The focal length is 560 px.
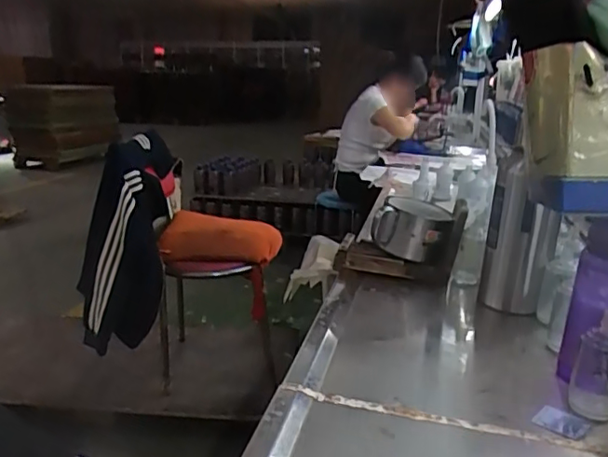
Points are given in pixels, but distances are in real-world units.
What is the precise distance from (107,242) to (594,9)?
1.311 metres

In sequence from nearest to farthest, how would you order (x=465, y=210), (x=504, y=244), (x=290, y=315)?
(x=504, y=244) → (x=465, y=210) → (x=290, y=315)

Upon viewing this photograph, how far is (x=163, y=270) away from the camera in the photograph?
5.455ft

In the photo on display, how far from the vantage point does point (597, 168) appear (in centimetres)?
44.7

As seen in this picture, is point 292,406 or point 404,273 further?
point 404,273

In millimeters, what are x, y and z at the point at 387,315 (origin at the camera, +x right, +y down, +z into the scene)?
(135, 140, 893)

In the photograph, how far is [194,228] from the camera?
5.886ft

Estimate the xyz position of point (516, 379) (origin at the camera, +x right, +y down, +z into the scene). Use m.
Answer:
(0.281, 0.199, 0.737)

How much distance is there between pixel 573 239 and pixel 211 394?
1188mm

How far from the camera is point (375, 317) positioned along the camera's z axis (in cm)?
89.1

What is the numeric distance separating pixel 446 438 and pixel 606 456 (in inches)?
6.31

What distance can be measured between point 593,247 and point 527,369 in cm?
19.4

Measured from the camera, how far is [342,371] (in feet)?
2.470

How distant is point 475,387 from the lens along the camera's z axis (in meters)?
0.695

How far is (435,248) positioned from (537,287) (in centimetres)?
20.2

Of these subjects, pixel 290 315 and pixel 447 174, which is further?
pixel 290 315

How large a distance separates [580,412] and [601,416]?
2.2 centimetres

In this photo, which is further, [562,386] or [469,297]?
[469,297]

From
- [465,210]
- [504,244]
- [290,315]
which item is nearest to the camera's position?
[504,244]

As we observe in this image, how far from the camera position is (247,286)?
2.752 m

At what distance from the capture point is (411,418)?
2.049 feet

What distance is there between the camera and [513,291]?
0.892m

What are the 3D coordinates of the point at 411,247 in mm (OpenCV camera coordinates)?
(202, 36, 1049)
